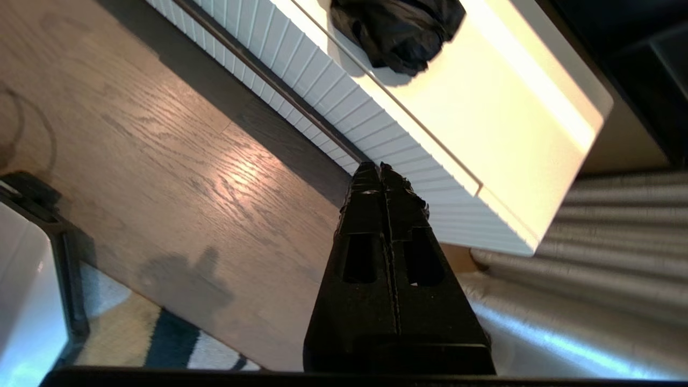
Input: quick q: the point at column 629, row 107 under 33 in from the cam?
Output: yes
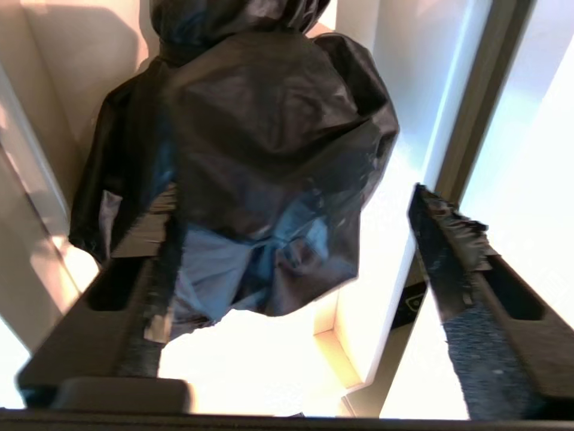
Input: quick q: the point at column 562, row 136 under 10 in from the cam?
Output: yes
